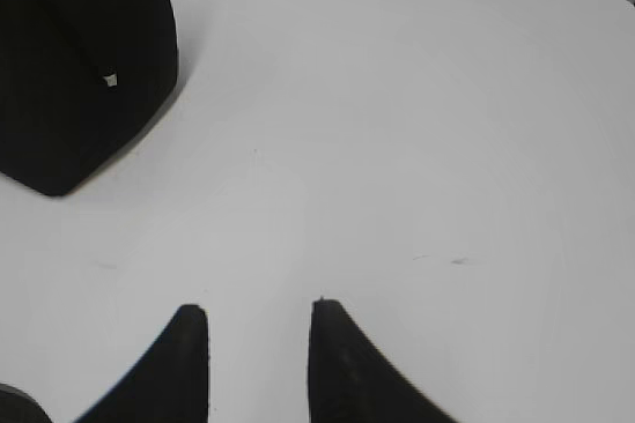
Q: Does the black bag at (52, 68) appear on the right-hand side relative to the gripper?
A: no
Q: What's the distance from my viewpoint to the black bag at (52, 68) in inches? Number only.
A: 13.8
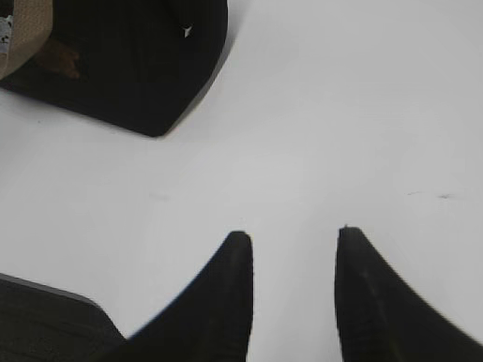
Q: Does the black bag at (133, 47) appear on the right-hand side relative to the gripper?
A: no
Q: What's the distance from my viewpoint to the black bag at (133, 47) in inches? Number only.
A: 13.9
